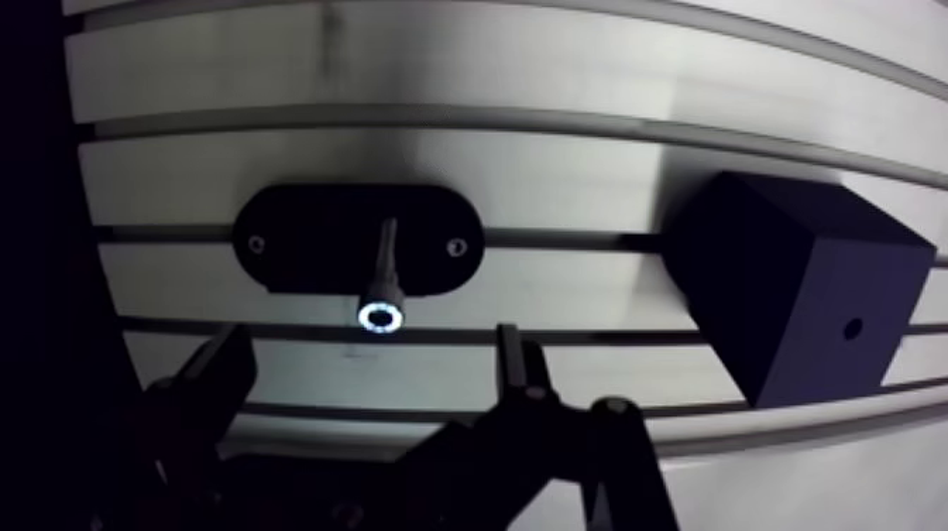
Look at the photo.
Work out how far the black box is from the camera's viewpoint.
0.162 metres.
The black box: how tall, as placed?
0.071 metres.
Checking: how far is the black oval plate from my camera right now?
0.208 metres.
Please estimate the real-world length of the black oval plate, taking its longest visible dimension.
0.104 metres.
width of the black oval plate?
0.044 metres.
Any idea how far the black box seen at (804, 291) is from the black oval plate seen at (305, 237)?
0.188 metres.
